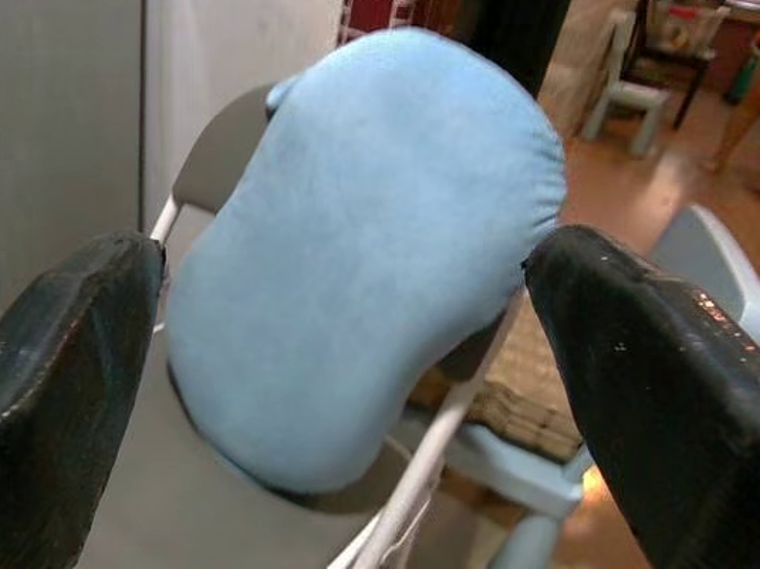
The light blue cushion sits 19.4 inches from the camera.
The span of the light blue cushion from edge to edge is 11.3 inches.
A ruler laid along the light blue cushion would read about 17.2 inches.
